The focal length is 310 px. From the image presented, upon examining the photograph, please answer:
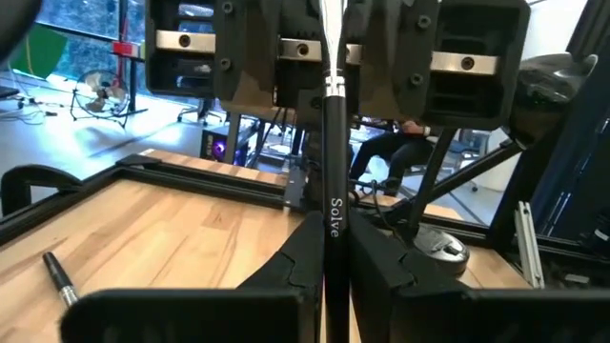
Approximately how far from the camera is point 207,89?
0.542 ft

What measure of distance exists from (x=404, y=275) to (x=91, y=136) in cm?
358.4

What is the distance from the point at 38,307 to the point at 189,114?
4102 mm

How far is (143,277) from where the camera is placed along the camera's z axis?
0.341 m

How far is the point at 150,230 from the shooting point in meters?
0.425

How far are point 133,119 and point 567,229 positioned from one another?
4.386 metres

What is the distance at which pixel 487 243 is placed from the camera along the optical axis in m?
0.588

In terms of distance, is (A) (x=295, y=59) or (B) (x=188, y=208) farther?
(B) (x=188, y=208)

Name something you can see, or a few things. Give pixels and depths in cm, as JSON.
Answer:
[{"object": "slim black-handled makeup brush", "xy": [333, 191], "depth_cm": 9.5}]

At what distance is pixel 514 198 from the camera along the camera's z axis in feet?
1.821

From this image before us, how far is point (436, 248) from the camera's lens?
48.7cm

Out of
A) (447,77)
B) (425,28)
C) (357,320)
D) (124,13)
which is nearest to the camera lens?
(357,320)

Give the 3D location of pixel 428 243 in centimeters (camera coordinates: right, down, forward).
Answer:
(19.6, 11.1, 49.6)

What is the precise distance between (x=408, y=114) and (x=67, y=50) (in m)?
5.139

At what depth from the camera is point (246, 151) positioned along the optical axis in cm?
241.9

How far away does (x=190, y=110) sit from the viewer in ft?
13.259

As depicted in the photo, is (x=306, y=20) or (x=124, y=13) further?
(x=124, y=13)

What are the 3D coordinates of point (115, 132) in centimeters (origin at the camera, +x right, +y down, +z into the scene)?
(-196.7, -42.7, 315.4)
